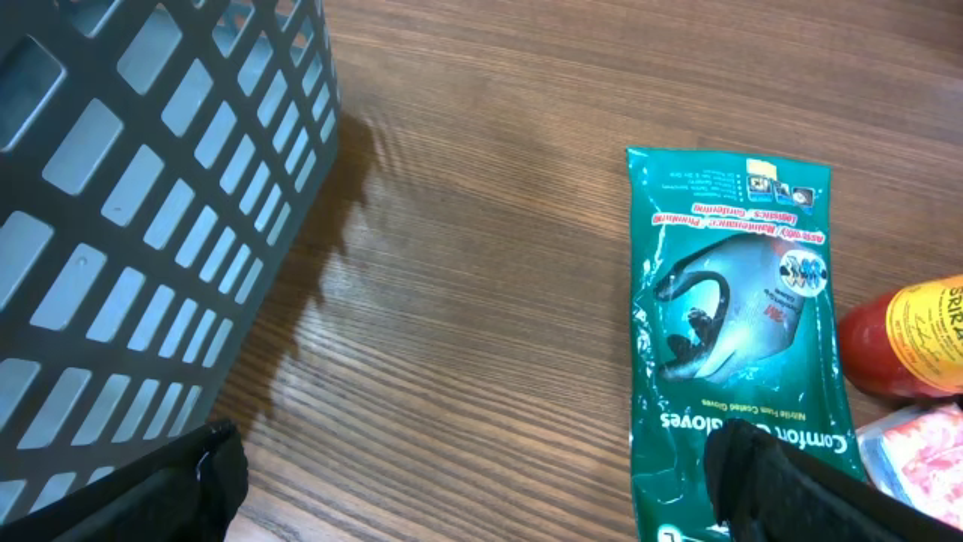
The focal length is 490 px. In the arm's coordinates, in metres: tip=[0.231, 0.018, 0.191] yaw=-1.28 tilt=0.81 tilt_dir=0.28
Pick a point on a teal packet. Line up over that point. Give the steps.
Teal packet: pixel (733, 321)
Where the gripper would land: (476, 450)
Gap right in the picture ≈ 0.157 m
Gap up in the picture ≈ 0.075 m
Picture right, in the arm's axes = (cos(yaw), sin(yaw)) = (cos(-1.28), sin(-1.28)) = (0.287, -0.958)
Picture up, in the arm's axes = (-sin(yaw), cos(yaw)) = (0.958, 0.287)
Move = gap right × picture right + gap up × picture up = 0.157 × (0.287, -0.958) + 0.075 × (0.958, 0.287) = (0.117, -0.129) m
Target = tip + move = (0.231, 0.018) + (0.117, -0.129) = (0.348, -0.111) m
Length of the move = √(0.117² + (-0.129)²) = 0.174 m
Lined up already (within 0.02 m)? 0.174 ≥ 0.02, so no
